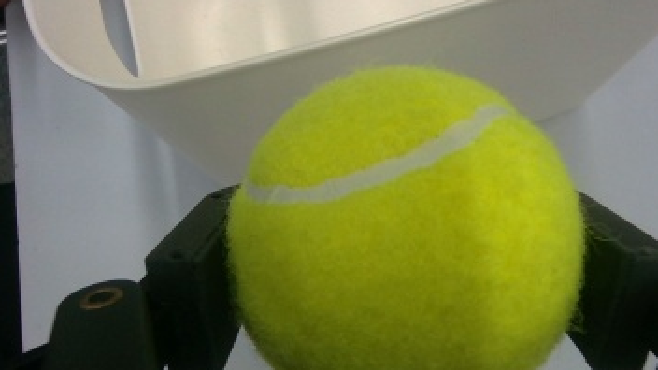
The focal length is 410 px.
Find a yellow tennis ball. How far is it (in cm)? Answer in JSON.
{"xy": [406, 247], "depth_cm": 6.2}
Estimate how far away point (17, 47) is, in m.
0.297
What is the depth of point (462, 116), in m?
0.068
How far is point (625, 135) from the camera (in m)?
0.260
